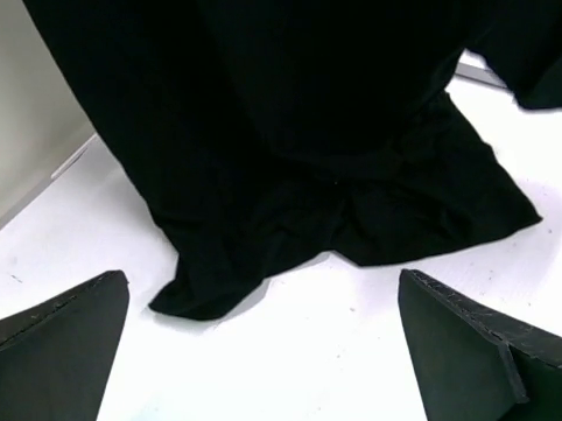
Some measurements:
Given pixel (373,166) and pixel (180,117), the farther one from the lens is pixel (373,166).
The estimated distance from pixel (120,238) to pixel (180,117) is 0.174m.
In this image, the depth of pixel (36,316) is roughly 0.102m.
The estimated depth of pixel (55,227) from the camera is 0.498m.
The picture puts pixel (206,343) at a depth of 0.413m.
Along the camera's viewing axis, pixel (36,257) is 0.484m out.
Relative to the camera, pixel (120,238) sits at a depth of 0.480m.
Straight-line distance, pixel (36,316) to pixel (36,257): 0.435m.
